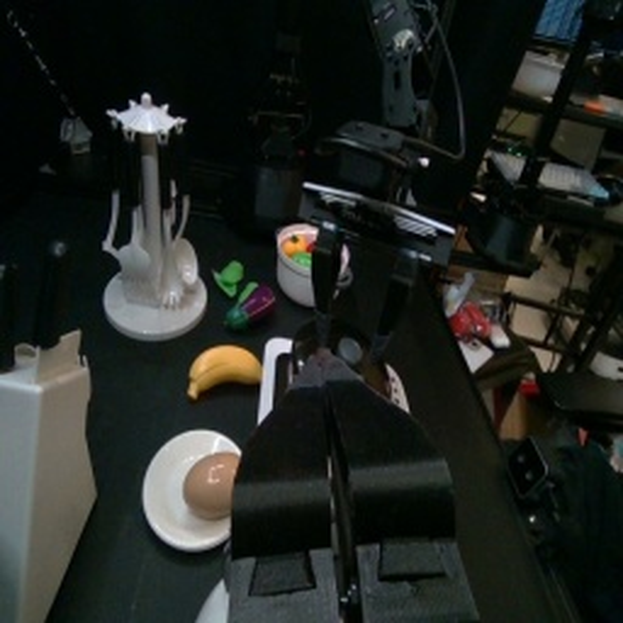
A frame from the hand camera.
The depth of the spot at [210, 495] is 30.8 centimetres.
